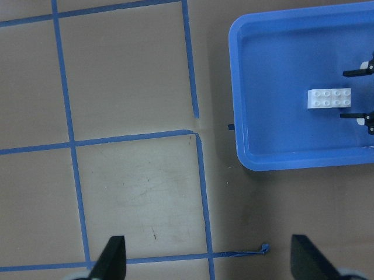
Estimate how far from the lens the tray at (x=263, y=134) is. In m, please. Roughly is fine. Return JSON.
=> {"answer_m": 0.49}
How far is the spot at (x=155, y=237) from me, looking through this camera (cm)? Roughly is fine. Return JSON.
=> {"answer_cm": 52}
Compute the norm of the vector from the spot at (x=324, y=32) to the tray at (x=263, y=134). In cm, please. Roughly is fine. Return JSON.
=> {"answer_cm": 20}
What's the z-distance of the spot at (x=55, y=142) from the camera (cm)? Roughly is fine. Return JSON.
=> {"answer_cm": 52}
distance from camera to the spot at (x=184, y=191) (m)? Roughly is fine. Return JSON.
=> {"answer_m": 0.51}
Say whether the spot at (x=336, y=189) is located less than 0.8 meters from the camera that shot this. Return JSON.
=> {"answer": true}
